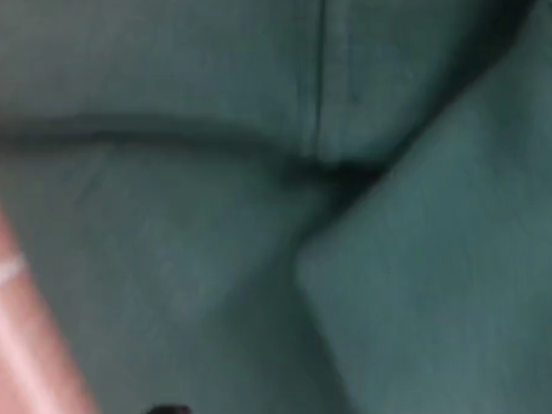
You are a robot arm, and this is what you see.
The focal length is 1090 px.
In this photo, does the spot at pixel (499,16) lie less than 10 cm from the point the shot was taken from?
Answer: No
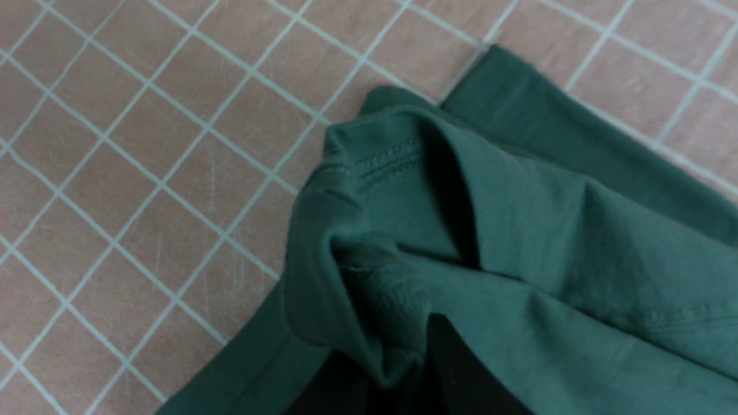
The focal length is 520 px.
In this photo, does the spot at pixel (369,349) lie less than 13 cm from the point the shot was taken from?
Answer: Yes
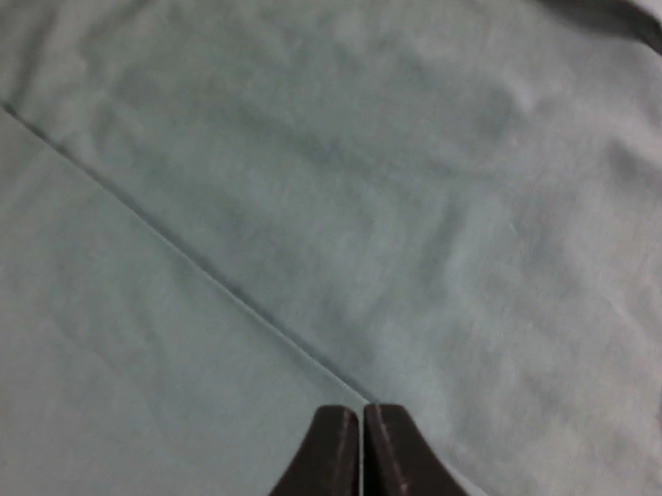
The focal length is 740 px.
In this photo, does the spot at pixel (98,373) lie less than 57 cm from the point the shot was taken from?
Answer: Yes
